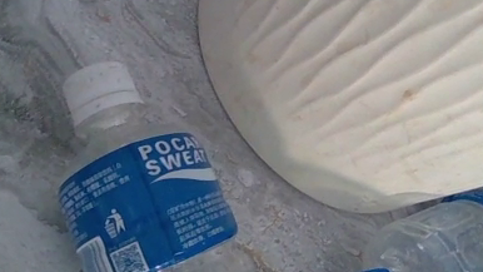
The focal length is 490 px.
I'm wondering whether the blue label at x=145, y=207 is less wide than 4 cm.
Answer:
No
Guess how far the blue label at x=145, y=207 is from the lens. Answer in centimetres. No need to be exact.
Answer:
18 cm
